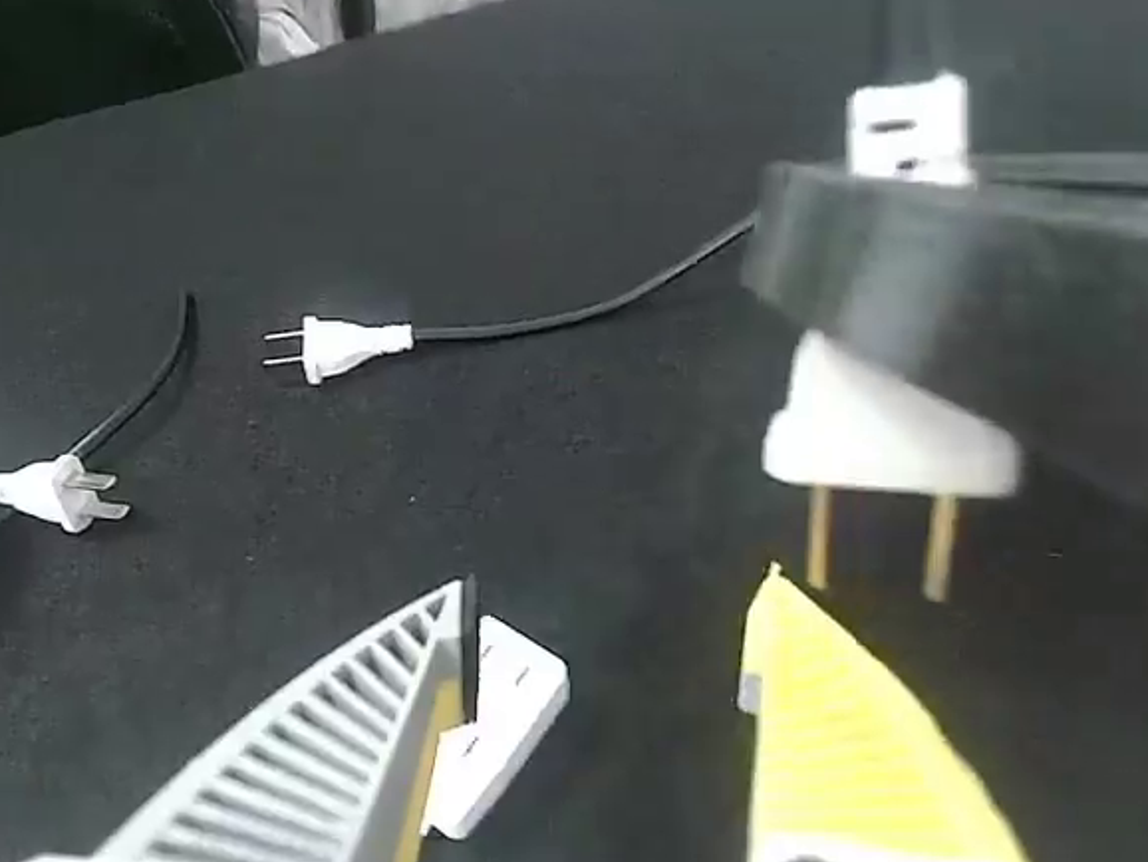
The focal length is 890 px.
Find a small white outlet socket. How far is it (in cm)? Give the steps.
Pixel: (497, 723)
Endpoints: (465, 837), (530, 641)
Size in the image = √((530 - 465)² + (837 - 641)²) = 206 px
Real size ≈ 4.5 cm
Distance = focal length · real size / size in the image = 890 · 4.5 / 206 = 19.4 cm
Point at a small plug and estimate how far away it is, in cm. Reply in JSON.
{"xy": [64, 491], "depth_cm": 24.5}
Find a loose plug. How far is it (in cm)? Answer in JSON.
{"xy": [350, 348], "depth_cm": 29.1}
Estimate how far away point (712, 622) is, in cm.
24.0
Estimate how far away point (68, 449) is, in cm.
28.1
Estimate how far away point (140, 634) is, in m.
0.236
